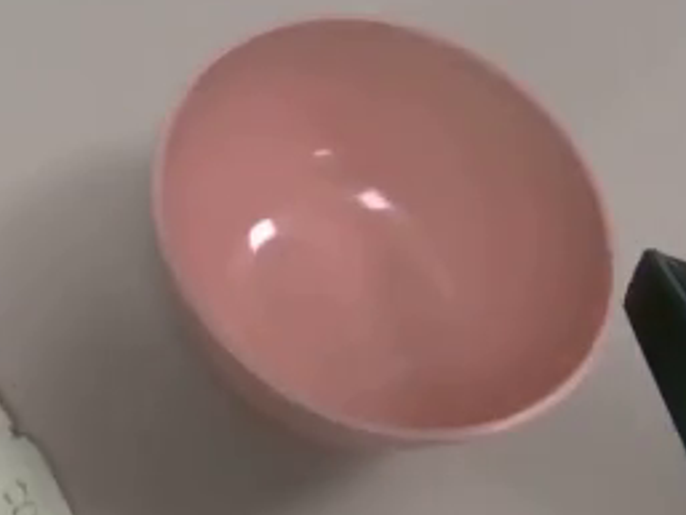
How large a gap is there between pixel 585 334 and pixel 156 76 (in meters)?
0.19

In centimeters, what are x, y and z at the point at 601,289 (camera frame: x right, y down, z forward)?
(7.5, 1.0, 26.5)

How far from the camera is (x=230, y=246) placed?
0.30 m

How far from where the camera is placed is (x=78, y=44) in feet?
1.11

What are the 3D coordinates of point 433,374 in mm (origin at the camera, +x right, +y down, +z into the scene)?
(29, 40, 296)

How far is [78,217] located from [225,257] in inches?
2.09

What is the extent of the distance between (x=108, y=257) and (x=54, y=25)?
0.11 metres

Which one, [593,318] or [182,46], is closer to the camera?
[593,318]

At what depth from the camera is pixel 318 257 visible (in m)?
0.32

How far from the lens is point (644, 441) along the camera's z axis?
0.33m

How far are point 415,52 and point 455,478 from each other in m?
0.15

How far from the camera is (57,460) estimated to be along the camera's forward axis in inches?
9.84

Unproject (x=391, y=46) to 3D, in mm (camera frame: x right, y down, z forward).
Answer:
(15, -71, 308)

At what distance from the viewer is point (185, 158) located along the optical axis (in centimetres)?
26.8

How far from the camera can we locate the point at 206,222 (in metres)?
0.29

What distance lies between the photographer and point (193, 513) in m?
0.26

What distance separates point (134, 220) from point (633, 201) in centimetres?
22.4

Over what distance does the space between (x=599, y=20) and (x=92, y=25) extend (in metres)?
0.26

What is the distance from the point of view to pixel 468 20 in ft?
1.41
